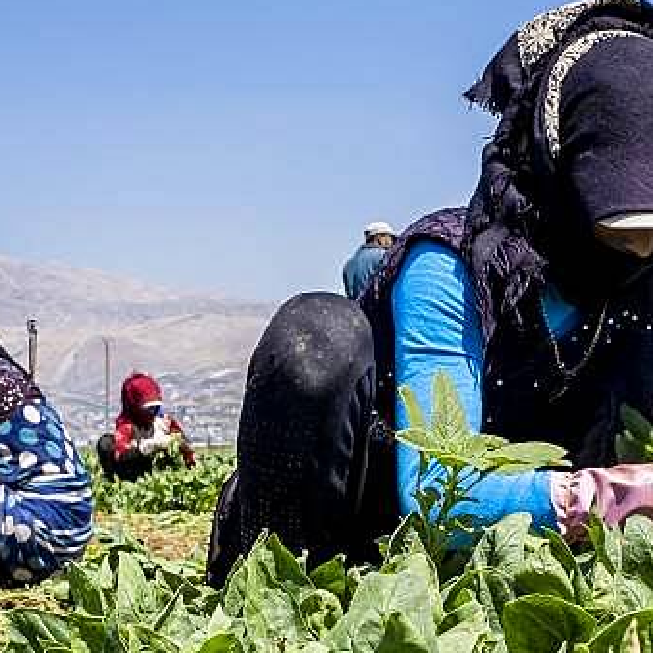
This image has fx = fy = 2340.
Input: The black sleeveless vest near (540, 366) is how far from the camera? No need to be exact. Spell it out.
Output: Three hundred fifty-seven centimetres
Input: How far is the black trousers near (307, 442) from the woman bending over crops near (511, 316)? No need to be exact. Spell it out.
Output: Thirty-six centimetres
